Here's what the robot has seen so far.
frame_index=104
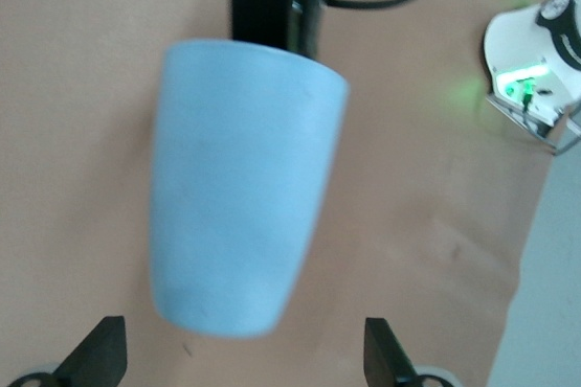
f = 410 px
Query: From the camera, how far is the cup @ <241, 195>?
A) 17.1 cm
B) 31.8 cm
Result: A) 17.1 cm
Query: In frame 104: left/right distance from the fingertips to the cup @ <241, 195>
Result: 0.2 cm to the left.
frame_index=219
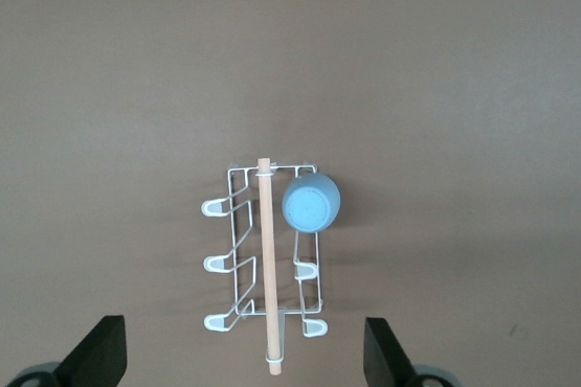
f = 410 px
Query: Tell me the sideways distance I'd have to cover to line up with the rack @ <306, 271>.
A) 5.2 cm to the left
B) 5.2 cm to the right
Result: B) 5.2 cm to the right
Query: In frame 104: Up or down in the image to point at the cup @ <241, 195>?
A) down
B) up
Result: B) up
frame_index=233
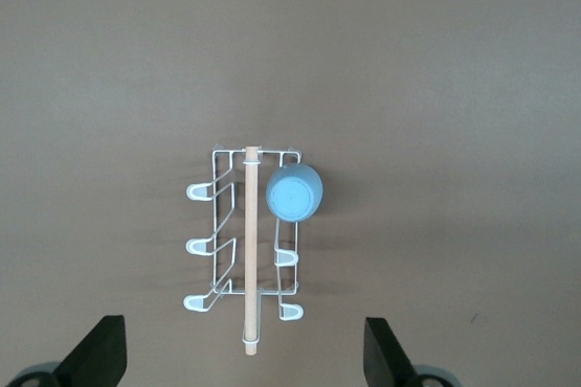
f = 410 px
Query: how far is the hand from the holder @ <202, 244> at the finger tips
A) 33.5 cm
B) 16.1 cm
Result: A) 33.5 cm
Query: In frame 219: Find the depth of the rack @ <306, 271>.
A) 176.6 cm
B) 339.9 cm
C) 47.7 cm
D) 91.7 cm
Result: C) 47.7 cm
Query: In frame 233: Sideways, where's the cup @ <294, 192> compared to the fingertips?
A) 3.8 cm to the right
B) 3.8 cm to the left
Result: A) 3.8 cm to the right
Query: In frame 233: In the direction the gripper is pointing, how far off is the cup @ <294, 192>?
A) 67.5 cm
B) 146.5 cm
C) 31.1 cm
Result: C) 31.1 cm
